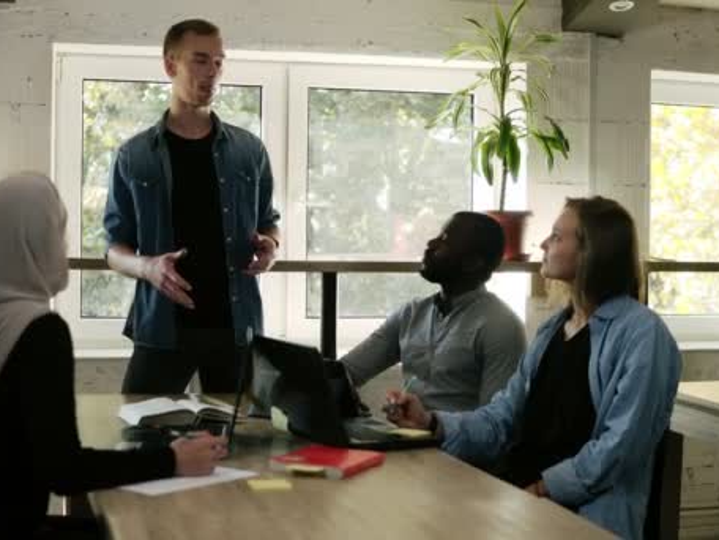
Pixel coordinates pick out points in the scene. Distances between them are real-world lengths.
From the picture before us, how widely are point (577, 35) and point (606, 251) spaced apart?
7.06 feet

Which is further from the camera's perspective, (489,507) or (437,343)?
(437,343)

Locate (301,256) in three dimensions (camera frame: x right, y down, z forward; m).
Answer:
(-0.22, -0.05, 4.02)

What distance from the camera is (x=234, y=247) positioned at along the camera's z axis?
2794 mm

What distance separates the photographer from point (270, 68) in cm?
397

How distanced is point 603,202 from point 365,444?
0.75m

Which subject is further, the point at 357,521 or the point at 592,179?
the point at 592,179

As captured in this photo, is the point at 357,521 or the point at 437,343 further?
the point at 437,343

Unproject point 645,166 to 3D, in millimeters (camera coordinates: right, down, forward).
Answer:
(1159, -418, 4196)

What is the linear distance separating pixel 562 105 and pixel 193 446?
275 centimetres

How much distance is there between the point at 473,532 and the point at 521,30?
2957mm

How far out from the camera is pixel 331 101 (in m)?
4.05

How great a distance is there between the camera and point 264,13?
3.77m

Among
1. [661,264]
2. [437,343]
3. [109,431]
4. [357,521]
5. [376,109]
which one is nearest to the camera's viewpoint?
[357,521]

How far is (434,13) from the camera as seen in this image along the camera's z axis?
12.9ft

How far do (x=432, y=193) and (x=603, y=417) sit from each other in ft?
7.19

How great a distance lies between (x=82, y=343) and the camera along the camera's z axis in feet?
12.7

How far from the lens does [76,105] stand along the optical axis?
3.82m

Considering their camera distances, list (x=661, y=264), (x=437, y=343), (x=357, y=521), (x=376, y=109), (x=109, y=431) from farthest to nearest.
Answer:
(x=376, y=109) > (x=661, y=264) > (x=437, y=343) > (x=109, y=431) > (x=357, y=521)

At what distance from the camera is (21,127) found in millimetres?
3579

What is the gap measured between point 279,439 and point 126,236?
41.5 inches

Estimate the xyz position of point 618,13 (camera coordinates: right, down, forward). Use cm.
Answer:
(100, -98, 398)

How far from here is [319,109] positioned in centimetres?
404
